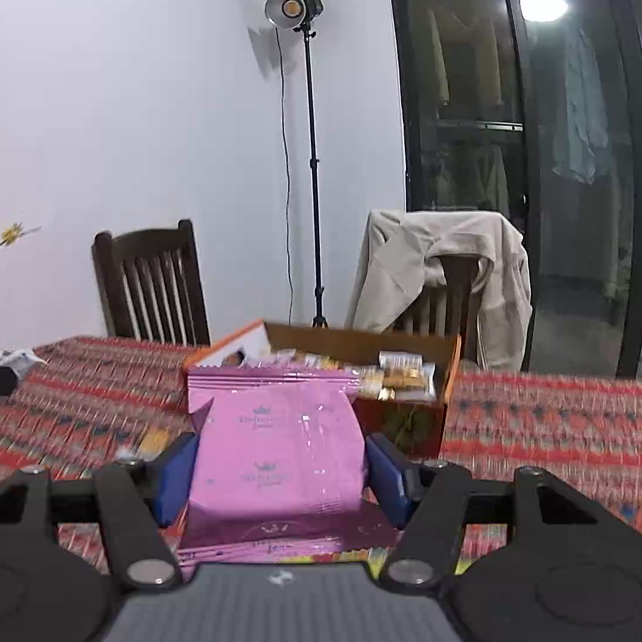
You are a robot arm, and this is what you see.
Width-wise, the purple tissue pack seen at (x=280, y=457) comes in at 47 millimeters.
Depth-wise, of the purple tissue pack seen at (x=280, y=457) and the box, the nearer is the purple tissue pack.
